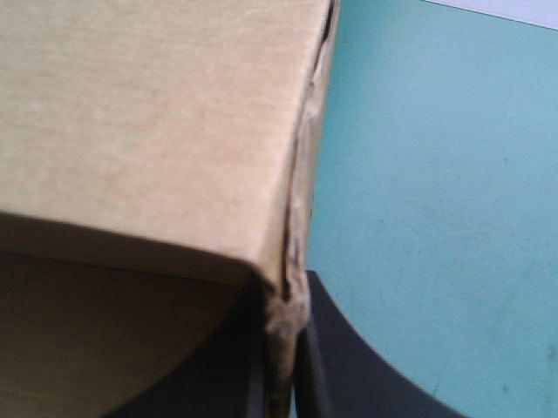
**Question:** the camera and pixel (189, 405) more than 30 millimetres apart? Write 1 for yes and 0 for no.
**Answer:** 1

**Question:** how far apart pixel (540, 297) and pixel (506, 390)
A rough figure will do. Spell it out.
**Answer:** sixty-five millimetres

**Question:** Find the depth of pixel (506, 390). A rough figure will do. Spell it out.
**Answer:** two hundred twenty-eight millimetres

